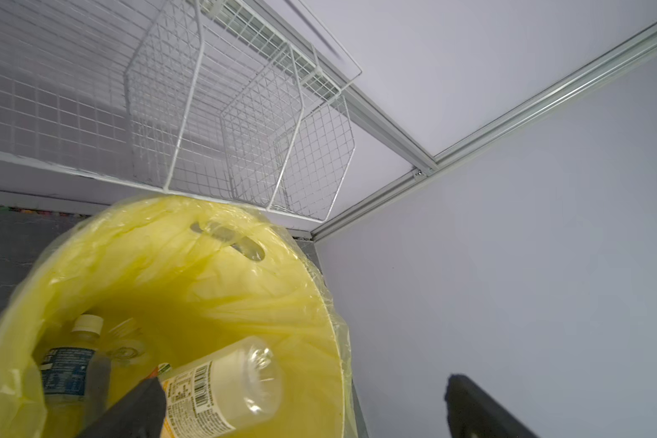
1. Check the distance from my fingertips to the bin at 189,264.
267 millimetres
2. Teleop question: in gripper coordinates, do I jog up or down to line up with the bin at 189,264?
down
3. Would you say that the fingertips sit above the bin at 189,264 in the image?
no
